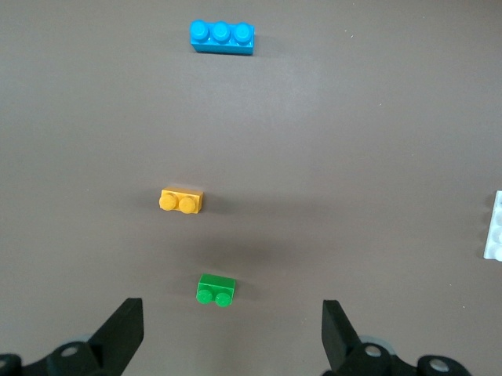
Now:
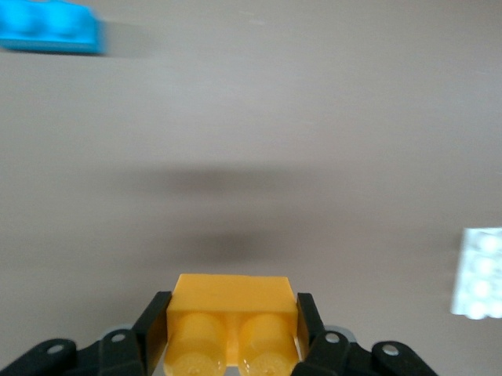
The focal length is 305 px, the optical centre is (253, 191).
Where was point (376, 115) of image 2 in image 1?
[430, 101]
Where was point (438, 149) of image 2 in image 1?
[477, 127]
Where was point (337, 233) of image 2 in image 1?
[397, 185]
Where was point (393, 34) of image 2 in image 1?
[446, 45]
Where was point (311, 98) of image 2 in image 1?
[384, 87]
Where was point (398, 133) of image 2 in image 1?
[445, 115]
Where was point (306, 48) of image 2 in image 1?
[383, 53]
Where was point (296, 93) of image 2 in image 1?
[374, 84]
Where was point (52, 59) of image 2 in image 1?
[222, 57]
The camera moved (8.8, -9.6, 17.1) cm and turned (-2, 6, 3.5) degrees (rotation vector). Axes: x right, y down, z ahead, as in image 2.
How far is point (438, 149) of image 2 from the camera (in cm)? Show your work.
Match in image 1: (477, 127)
Lens distortion: small
Without the rotation = (477, 127) rotated by (2, -6, -3.5) degrees = (429, 109)
Disparity in y = 109 - 149 = -40 px
Pixels from centre = 109 - 191 = -82 px
Depth = (focal length × move down - pixels from centre × move ahead) / disparity = (305 × (-9.6) - (-82) × 17.1) / (-40) = (-2928 - (-1402.2)) / (-40) = -1525.8 / (-40) = 38.1 cm
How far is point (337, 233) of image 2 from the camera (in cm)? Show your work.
Match in image 1: (397, 185)
Lens distortion: small
Without the rotation = (397, 185) rotated by (2, -6, -3.5) degrees = (359, 167)
Disparity in y = 167 - 233 = -66 px
Pixels from centre = 167 - 191 = -24 px
Depth = (focal length × move down - pixels from centre × move ahead) / disparity = (305 × (-9.6) - (-24) × 17.1) / (-66) = (-2928 - (-410.4)) / (-66) = -2517.6 / (-66) = 38.1 cm
